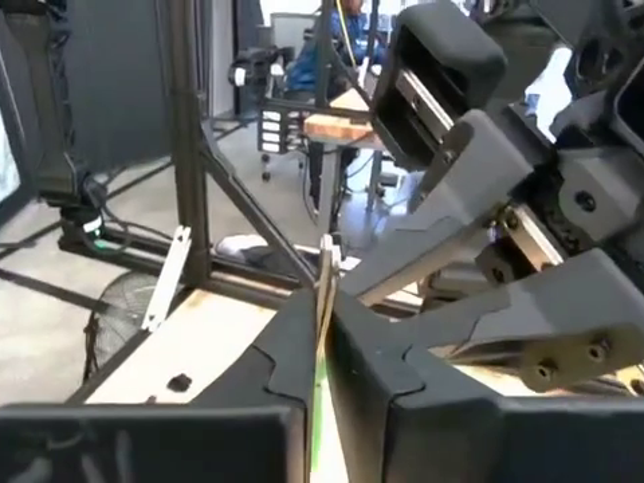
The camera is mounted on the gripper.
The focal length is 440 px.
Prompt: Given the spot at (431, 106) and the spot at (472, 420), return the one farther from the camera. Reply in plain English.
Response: I think the spot at (431, 106).

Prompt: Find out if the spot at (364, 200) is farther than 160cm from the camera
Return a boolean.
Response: true

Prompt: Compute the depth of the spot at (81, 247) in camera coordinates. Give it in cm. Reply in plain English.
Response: Around 72.9cm.

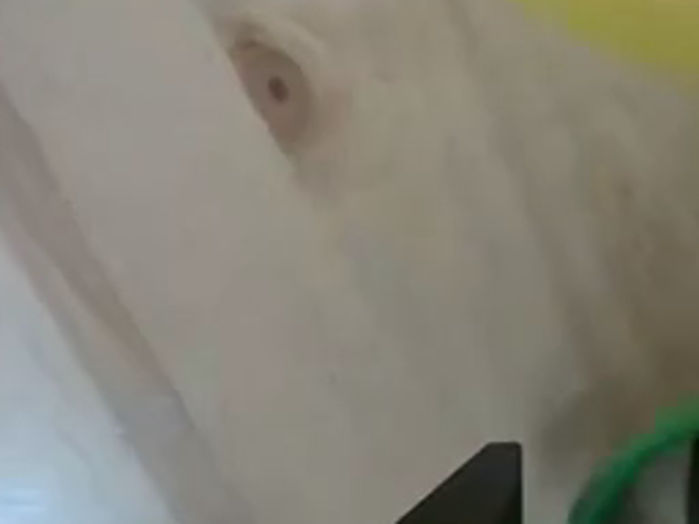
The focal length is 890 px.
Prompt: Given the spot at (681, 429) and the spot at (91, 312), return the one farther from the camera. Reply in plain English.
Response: I think the spot at (91, 312).

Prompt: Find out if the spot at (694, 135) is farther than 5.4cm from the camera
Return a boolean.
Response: true

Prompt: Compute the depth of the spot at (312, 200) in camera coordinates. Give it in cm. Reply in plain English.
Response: Around 11.8cm.

